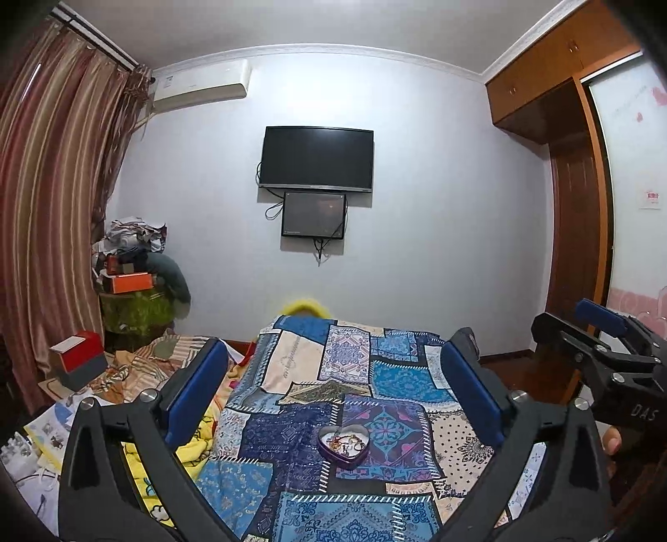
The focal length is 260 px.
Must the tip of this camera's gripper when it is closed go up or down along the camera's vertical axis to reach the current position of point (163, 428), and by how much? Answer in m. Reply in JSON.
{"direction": "down", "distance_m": 0.020}

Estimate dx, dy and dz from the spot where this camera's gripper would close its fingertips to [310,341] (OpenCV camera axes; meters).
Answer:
(-0.090, 0.233, 0.786)

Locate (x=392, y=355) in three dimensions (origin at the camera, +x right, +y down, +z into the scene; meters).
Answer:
(0.215, 0.326, 0.909)

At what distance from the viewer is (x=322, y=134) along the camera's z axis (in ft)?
4.956

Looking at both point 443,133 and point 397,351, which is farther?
point 443,133

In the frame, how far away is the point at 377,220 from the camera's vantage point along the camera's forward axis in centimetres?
165.9

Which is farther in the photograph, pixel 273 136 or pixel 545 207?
pixel 545 207

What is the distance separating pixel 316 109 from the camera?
1.555 meters

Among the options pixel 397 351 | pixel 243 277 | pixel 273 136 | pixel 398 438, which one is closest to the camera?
pixel 398 438

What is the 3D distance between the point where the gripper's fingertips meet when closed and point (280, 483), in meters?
0.383

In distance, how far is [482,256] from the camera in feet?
5.618

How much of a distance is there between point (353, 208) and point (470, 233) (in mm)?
892

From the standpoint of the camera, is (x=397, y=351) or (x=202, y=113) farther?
(x=202, y=113)

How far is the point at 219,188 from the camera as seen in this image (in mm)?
1597

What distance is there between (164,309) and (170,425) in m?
1.826

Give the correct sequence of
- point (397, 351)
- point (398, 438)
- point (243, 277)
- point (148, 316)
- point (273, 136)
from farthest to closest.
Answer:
point (243, 277)
point (273, 136)
point (148, 316)
point (397, 351)
point (398, 438)

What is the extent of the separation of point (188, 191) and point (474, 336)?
2345 millimetres

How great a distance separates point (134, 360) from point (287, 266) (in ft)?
3.672

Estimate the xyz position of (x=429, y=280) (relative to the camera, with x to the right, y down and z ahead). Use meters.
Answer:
(0.663, 0.086, 1.719)

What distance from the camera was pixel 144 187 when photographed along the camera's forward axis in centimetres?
155.5

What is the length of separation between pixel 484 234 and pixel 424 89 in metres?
1.226

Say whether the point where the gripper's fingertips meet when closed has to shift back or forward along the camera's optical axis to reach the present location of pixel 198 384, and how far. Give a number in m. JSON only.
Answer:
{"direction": "back", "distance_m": 0.045}

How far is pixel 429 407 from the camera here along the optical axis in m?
0.539

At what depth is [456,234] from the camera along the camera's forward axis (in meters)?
1.686

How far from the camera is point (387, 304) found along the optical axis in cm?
173.2

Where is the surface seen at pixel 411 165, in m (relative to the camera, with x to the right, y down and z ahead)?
(0.532, -0.715, 1.622)

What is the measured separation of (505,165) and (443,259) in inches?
39.72
